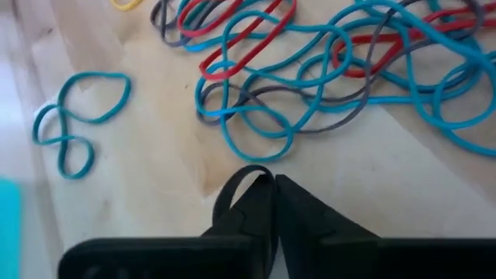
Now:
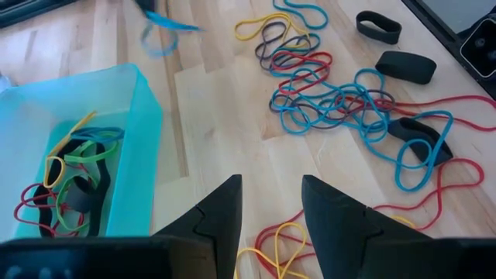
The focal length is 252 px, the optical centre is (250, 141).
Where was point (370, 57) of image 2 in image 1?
out of view
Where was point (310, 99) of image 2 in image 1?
[275, 73]
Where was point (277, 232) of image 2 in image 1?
out of view
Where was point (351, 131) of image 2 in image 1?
[392, 112]
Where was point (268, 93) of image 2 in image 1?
[191, 90]
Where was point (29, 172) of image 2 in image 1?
out of view
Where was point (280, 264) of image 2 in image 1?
out of view
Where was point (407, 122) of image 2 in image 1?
out of view
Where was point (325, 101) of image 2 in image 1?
[308, 64]
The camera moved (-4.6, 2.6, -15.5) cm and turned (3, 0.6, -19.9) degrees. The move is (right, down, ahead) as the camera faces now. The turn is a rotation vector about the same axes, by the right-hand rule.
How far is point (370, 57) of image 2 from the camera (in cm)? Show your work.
Same point in image 1: out of view, so can't triangulate
Estimated depth: about 29.6 cm
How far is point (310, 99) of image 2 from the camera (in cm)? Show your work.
Same point in image 1: (275, 73)
Lens distortion: small
Corrected for the turn = (275, 73) rotated by (-3, -0.6, 19.9) degrees = (291, 99)
Disparity in x = 291 - 310 = -19 px
Pixels from centre = 291 - 250 = 41 px
Depth = (focal length * move right - pixels from centre * move ahead) / disparity = (252 * (-4.6) - 41 * (-15.5)) / (-19) = (-1159.2 - (-635.5)) / (-19) = -523.7 / (-19) = 27.6 cm
